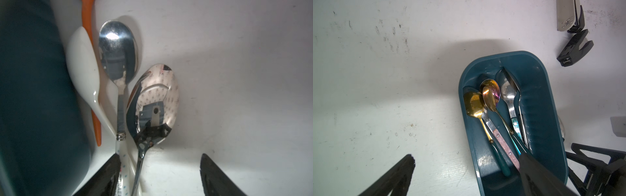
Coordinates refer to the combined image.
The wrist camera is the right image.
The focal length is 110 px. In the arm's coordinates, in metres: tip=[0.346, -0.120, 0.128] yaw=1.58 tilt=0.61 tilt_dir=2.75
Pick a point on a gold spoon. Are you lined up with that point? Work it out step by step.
Gold spoon: at (473, 104)
Where the gripper would land if lowered straight down: (451, 130)
Gap right in the image ≈ 0.038 m
Gap up in the image ≈ 0.046 m
Image right, in the arm's axes = (cos(yaw), sin(yaw)) = (cos(1.58), sin(1.58)) = (-0.009, 1.000)
Image up, in the arm's axes = (-sin(yaw), cos(yaw)) = (-1.000, -0.009)
Move = gap right × image right + gap up × image up = 0.038 × (-0.009, 1.000) + 0.046 × (-1.000, -0.009) = (-0.046, 0.038) m
Goal = tip + move = (0.346, -0.120) + (-0.046, 0.038) = (0.300, -0.082) m
Distance to move = √((-0.046)² + 0.038²) = 0.060 m
Lined up (within 0.02 m)? 0.060 ≥ 0.02, so no
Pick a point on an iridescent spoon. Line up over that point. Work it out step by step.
Iridescent spoon: at (491, 95)
Where the gripper would land if lowered straight down: (451, 130)
Gap right in the image ≈ 0.073 m
Gap up in the image ≈ 0.062 m
Image right, in the arm's axes = (cos(yaw), sin(yaw)) = (cos(1.58), sin(1.58)) = (-0.009, 1.000)
Image up, in the arm's axes = (-sin(yaw), cos(yaw)) = (-1.000, -0.009)
Move = gap right × image right + gap up × image up = 0.073 × (-0.009, 1.000) + 0.062 × (-1.000, -0.009) = (-0.063, 0.072) m
Goal = tip + move = (0.346, -0.120) + (-0.063, 0.072) = (0.283, -0.048) m
Distance to move = √((-0.063)² + 0.072²) = 0.096 m
Lined up before the move (within 0.02 m)? 0.096 ≥ 0.02, so no
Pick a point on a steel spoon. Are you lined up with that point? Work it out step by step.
Steel spoon: at (507, 89)
Where the gripper would land if lowered straight down: (451, 130)
Gap right in the image ≈ 0.112 m
Gap up in the image ≈ 0.074 m
Image right, in the arm's axes = (cos(yaw), sin(yaw)) = (cos(1.58), sin(1.58)) = (-0.009, 1.000)
Image up, in the arm's axes = (-sin(yaw), cos(yaw)) = (-1.000, -0.009)
Move = gap right × image right + gap up × image up = 0.112 × (-0.009, 1.000) + 0.074 × (-1.000, -0.009) = (-0.075, 0.111) m
Goal = tip + move = (0.346, -0.120) + (-0.075, 0.111) = (0.271, -0.009) m
Distance to move = √((-0.075)² + 0.111²) = 0.134 m
Lined up (within 0.02 m)? 0.134 ≥ 0.02, so no
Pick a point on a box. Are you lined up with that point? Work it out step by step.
Box: at (538, 101)
Where the gripper would land if lowered straight down: (451, 130)
Gap right in the image ≈ 0.167 m
Gap up in the image ≈ 0.050 m
Image right, in the arm's axes = (cos(yaw), sin(yaw)) = (cos(1.58), sin(1.58)) = (-0.009, 1.000)
Image up, in the arm's axes = (-sin(yaw), cos(yaw)) = (-1.000, -0.009)
Move = gap right × image right + gap up × image up = 0.167 × (-0.009, 1.000) + 0.050 × (-1.000, -0.009) = (-0.052, 0.167) m
Goal = tip + move = (0.346, -0.120) + (-0.052, 0.167) = (0.294, 0.047) m
Distance to move = √((-0.052)² + 0.167²) = 0.175 m
Lined up (within 0.02 m)? 0.175 ≥ 0.02, so no
